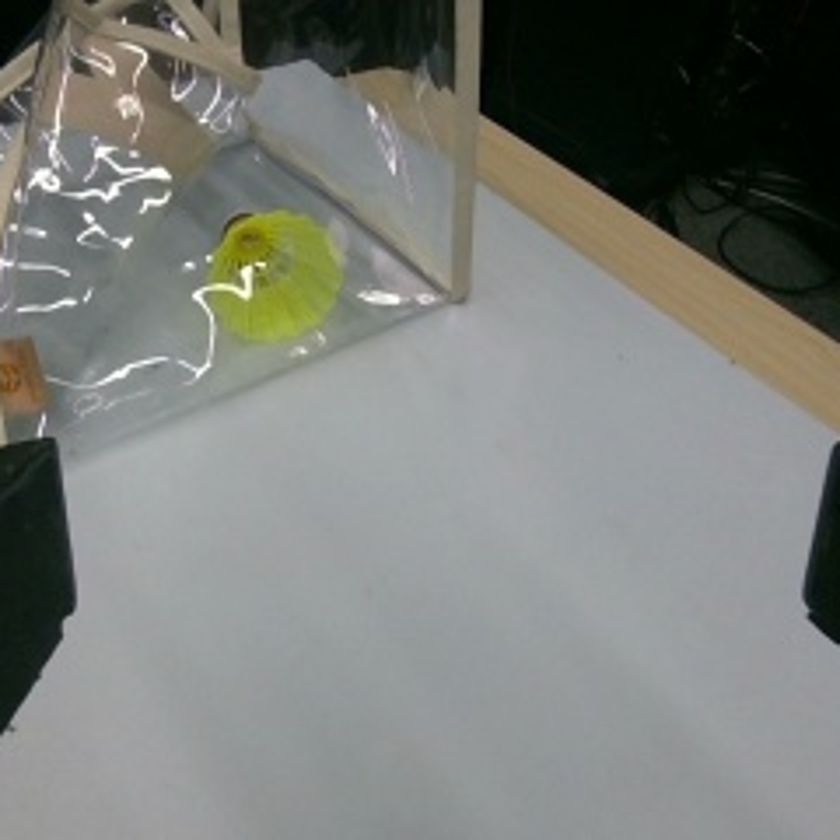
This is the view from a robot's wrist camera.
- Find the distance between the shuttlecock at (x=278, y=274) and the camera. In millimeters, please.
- 381 mm
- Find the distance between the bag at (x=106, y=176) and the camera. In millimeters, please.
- 349 mm
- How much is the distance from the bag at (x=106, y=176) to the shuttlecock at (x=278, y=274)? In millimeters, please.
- 91 mm
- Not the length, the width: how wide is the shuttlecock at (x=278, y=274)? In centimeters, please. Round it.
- 7 cm
